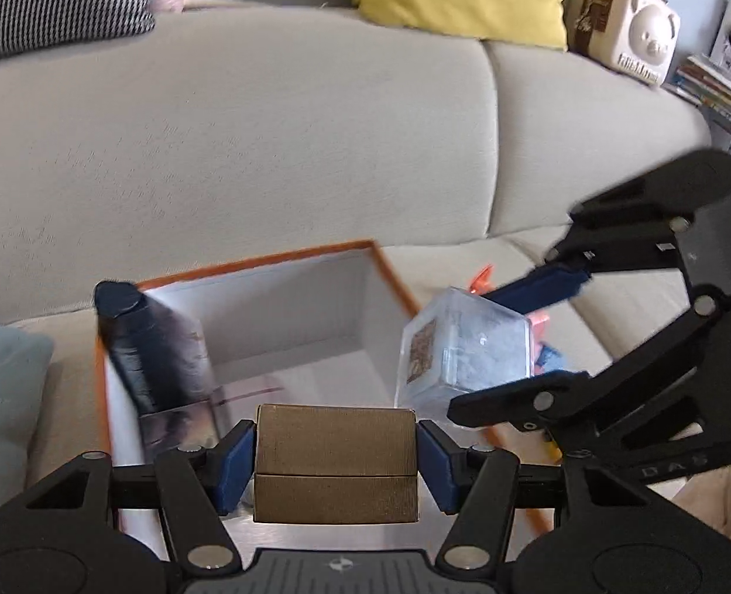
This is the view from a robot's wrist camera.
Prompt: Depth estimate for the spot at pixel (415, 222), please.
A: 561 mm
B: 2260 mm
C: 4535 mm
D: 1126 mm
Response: A

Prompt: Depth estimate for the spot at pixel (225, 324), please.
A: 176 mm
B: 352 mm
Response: B

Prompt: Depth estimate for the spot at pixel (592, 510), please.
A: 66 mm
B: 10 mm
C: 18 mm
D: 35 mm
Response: A

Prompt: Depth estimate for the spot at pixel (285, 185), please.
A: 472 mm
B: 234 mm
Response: A

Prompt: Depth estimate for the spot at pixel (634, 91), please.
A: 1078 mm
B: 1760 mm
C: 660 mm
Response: C

